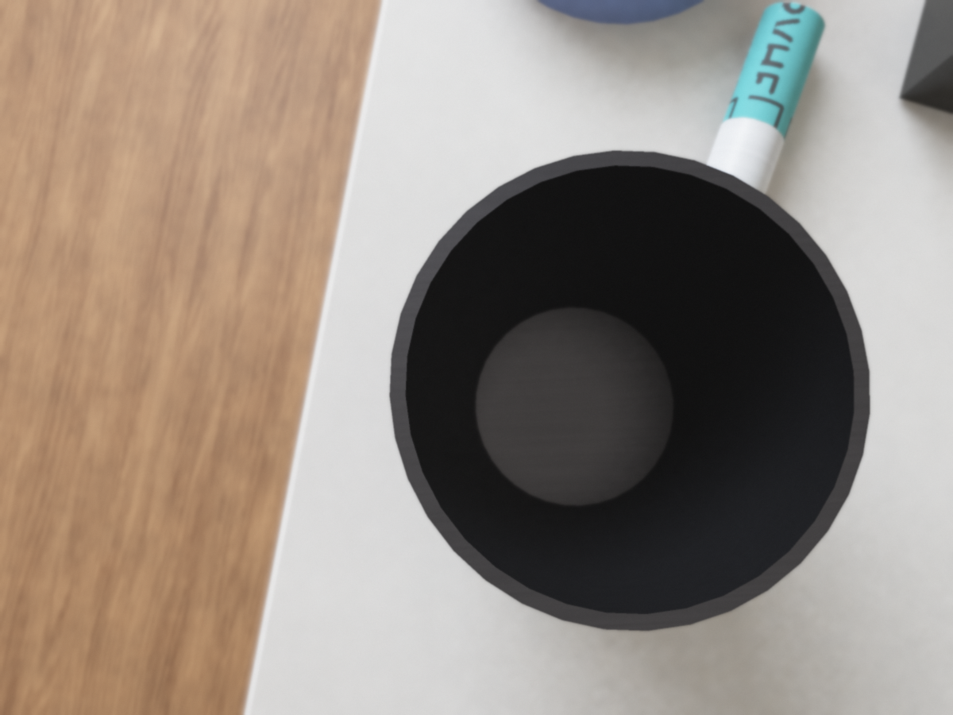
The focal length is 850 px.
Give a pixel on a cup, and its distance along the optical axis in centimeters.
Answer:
(630, 390), 24.5 centimeters

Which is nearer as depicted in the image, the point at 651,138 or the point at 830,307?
the point at 830,307

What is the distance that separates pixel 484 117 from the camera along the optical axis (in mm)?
258

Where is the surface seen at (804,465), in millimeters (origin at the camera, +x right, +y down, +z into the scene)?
(65, 21, 169)

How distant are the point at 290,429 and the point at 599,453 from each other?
94.4cm

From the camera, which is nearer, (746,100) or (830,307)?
(830,307)

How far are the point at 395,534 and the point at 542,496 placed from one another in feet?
0.14

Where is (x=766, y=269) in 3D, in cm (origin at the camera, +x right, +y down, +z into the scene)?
(5.9, -1.8, 17.5)

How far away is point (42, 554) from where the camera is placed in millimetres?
1123

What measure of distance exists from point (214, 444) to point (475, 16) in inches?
38.18

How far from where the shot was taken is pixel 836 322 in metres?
0.16

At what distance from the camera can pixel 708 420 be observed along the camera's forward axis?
220mm

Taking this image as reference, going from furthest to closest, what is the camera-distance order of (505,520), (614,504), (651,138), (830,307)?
(651,138) → (614,504) → (505,520) → (830,307)

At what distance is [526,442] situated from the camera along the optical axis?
0.800ft

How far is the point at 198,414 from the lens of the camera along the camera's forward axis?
1142 millimetres

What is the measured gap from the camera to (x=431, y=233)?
0.833 ft

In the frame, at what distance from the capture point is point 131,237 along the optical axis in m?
1.17

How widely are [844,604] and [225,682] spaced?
1027 millimetres
